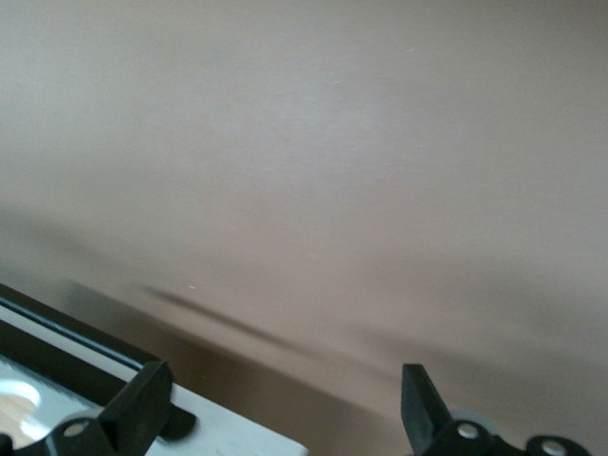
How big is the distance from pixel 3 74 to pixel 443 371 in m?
0.542

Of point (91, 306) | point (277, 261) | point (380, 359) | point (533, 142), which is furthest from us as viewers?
point (91, 306)

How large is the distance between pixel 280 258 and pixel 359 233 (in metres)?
0.076

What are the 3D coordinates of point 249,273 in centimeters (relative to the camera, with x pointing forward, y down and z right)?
(37.1, 4.2, -5.0)

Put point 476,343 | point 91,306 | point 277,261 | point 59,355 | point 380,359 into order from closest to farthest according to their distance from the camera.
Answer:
point 59,355 < point 476,343 < point 380,359 < point 277,261 < point 91,306

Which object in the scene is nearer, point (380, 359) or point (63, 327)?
point (63, 327)

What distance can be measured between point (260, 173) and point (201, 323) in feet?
0.519

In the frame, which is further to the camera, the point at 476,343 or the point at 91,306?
the point at 91,306

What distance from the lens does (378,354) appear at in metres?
0.339

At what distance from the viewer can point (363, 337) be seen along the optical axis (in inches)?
13.46

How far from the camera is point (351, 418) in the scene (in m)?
0.351

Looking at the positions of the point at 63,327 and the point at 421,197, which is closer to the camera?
the point at 63,327

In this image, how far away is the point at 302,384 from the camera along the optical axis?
1.190ft

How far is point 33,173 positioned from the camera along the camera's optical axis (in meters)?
0.442

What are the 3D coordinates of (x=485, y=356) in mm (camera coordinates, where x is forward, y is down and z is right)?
(313, 103, 145)

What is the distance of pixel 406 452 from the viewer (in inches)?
13.31

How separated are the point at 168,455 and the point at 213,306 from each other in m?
0.164

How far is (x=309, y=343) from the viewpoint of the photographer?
358mm

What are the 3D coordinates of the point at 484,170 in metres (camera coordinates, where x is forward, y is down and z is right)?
(0.302, -0.044, 0.139)

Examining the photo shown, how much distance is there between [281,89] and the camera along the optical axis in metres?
0.347

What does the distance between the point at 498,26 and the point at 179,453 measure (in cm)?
36.2

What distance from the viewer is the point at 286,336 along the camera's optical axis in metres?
0.364

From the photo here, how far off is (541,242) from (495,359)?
0.325 ft
